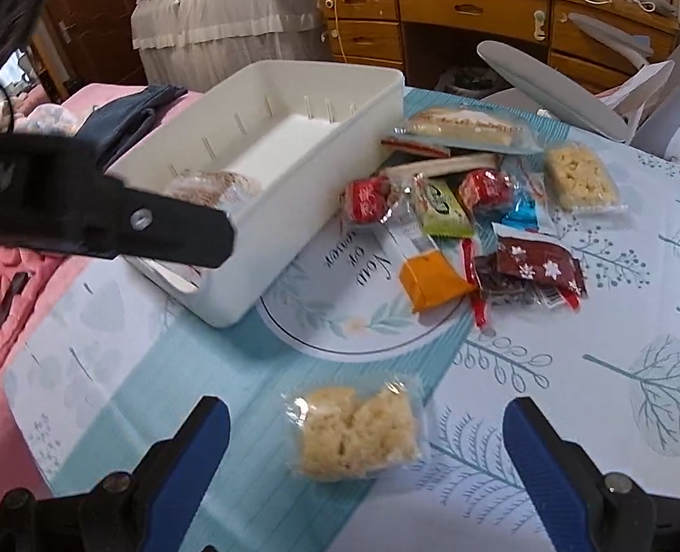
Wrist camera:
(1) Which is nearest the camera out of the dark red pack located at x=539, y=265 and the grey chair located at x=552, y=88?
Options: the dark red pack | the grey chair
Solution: the dark red pack
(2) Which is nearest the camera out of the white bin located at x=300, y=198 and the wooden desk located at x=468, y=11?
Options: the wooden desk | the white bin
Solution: the white bin
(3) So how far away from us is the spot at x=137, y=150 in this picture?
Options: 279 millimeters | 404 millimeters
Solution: 404 millimeters
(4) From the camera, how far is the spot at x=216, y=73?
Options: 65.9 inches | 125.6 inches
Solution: 65.9 inches
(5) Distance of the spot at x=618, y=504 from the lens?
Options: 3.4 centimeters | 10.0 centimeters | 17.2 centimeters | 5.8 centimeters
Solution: 5.8 centimeters
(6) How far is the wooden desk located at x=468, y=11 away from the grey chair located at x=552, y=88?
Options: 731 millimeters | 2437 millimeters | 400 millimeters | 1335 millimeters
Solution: 731 millimeters
